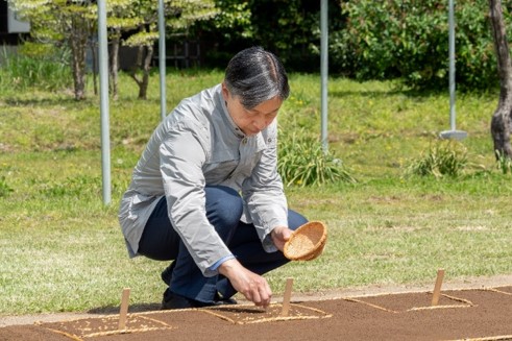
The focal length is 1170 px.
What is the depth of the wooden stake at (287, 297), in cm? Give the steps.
Opposite edges: (290, 277), (284, 316)
Physical size ≈ 18.1 cm
Size in pixels = √((290 - 284)² + (316 - 277)²) = 39 px
Distance = focal length · physical size / size in pixels = 1170 · 18.1 / 39 = 543.0 cm
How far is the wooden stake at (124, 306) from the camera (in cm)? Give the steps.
Opposite edges: (126, 287), (121, 330)
Physical size ≈ 18.5 cm
Size in pixels = √((126 - 121)² + (330 - 287)²) = 43 px
Distance = focal length · physical size / size in pixels = 1170 · 18.5 / 43 = 503.4 cm
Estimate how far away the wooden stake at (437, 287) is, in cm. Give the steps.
Opposite edges: (441, 269), (433, 305)
Physical size ≈ 18.5 cm
Size in pixels = √((441 - 433)² + (305 - 269)²) = 37 px
Distance = focal length · physical size / size in pixels = 1170 · 18.5 / 37 = 585.0 cm
